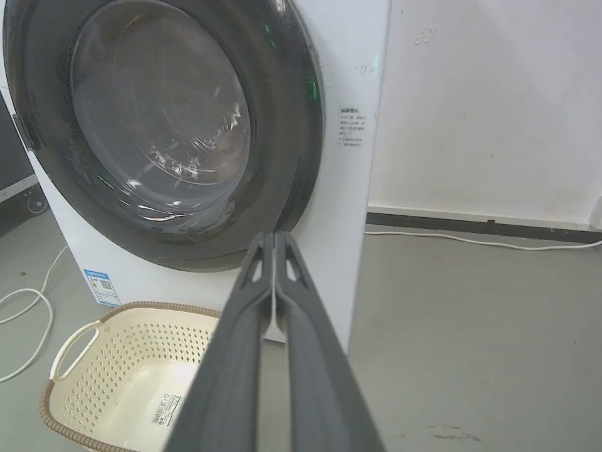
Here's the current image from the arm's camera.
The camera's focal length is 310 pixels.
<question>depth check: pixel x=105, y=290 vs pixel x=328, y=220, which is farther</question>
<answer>pixel x=105, y=290</answer>
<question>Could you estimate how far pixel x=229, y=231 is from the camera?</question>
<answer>roughly 45.5 centimeters</answer>
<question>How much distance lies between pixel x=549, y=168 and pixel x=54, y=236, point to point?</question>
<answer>roughly 160.1 centimeters</answer>
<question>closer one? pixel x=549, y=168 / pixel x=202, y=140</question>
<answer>pixel x=202, y=140</answer>
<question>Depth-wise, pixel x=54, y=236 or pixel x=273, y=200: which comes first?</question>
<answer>pixel x=273, y=200</answer>
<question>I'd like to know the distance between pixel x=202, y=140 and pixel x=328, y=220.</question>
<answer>roughly 23.2 centimeters</answer>
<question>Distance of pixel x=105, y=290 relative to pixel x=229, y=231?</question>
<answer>roughly 44.1 centimeters</answer>
